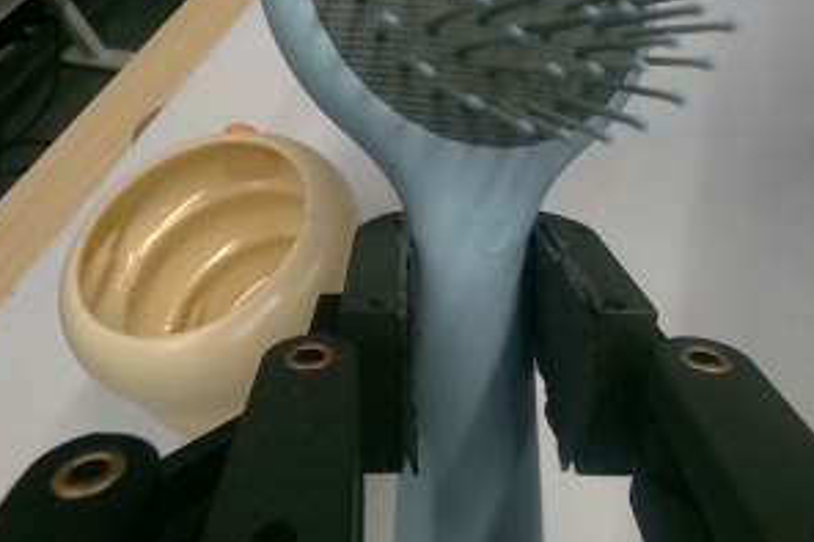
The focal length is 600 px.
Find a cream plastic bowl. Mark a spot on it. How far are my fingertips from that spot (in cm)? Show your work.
Where the fingertips would meet: at (468, 265), depth ≈ 11.4 cm
Cream plastic bowl: at (199, 273), depth ≈ 25.6 cm
Ahead = object depth − fingertip depth = 25.6 − 11.4 = 14.2 cm
Right of the fingertips ≈ -10.3 cm
Down from the fingertips ≈ 1.3 cm
Total distance = √(ahead² + right² + down²) = √(14.2² + (-10.3)² + 1.3²) = 17.6 cm
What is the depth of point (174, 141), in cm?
37.7
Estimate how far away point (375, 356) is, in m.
0.076
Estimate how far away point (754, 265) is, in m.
0.255
